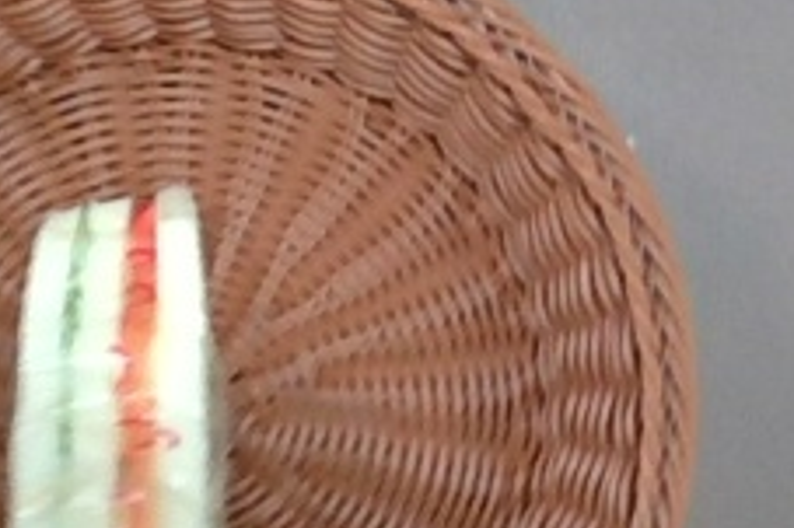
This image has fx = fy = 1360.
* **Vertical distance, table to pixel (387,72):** 23 mm
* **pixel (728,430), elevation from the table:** 0 mm
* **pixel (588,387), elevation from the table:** 32 mm
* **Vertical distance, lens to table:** 433 mm
